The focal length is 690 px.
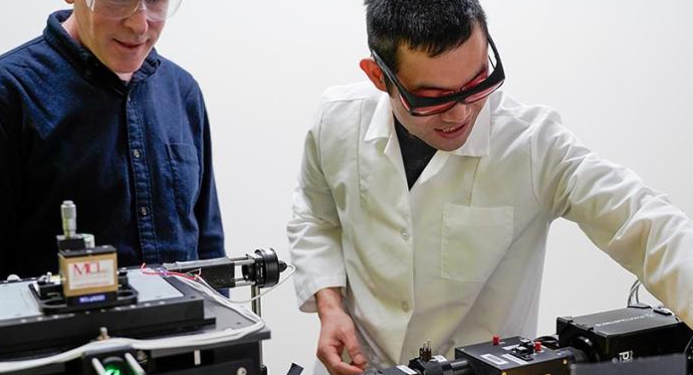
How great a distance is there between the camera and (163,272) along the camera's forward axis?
3.22ft

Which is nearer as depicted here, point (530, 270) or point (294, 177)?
point (530, 270)

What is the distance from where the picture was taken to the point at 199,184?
5.27 feet

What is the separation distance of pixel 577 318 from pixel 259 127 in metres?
1.57

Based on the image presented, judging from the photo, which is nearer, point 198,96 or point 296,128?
point 198,96

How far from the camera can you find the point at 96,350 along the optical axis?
70 centimetres

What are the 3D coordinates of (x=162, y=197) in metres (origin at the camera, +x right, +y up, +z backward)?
(-0.38, -0.02, -1.45)

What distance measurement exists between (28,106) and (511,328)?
1.07m

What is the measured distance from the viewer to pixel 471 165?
1443 millimetres

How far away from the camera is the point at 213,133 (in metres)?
2.45

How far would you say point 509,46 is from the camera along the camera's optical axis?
2860mm

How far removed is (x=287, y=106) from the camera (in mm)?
2544

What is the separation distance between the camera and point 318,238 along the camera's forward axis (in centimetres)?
163

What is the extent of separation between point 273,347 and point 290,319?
0.13 meters

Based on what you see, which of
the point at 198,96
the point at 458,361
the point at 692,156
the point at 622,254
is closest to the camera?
the point at 458,361

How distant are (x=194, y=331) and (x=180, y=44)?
176 centimetres

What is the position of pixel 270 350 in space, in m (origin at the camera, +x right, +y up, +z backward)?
(-0.29, -0.62, -2.60)

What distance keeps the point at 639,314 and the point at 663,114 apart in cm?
219

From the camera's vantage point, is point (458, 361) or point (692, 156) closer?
point (458, 361)

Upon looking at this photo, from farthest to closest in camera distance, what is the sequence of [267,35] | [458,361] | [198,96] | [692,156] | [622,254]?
[692,156] → [267,35] → [198,96] → [622,254] → [458,361]

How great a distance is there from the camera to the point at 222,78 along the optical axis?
8.00ft

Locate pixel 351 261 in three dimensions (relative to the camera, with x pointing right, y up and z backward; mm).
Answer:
(13, -167, -1561)

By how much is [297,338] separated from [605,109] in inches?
66.2
